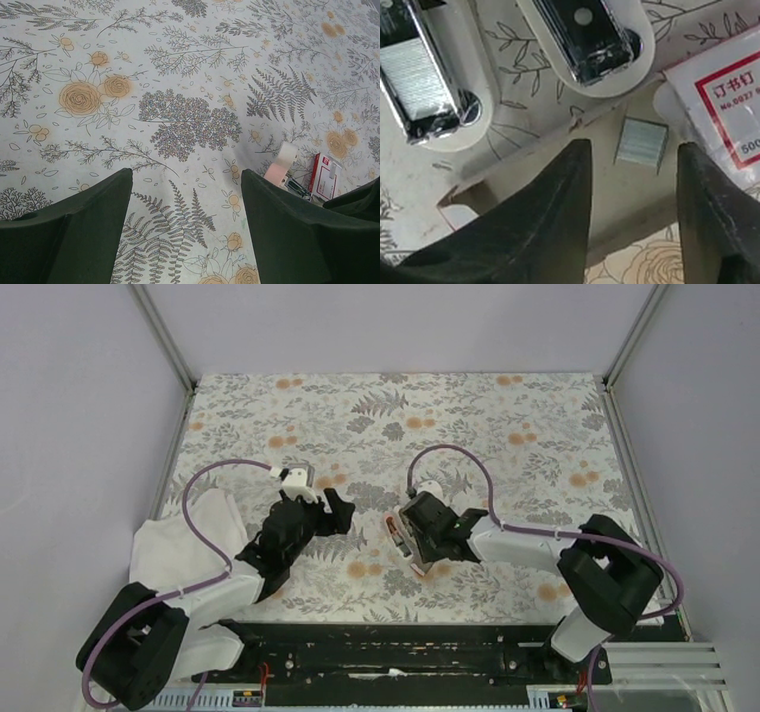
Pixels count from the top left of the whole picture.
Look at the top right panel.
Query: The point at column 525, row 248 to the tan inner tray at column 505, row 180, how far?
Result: About 8.6 cm.
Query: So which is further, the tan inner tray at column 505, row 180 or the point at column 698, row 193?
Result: The tan inner tray at column 505, row 180 is more distant.
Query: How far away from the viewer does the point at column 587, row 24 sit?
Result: That's 13.0 cm.
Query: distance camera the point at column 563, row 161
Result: Somewhere near 12.5 cm.
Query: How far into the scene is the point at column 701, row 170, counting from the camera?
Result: It's roughly 11.6 cm from the lens.
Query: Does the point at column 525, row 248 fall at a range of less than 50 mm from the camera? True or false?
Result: False.
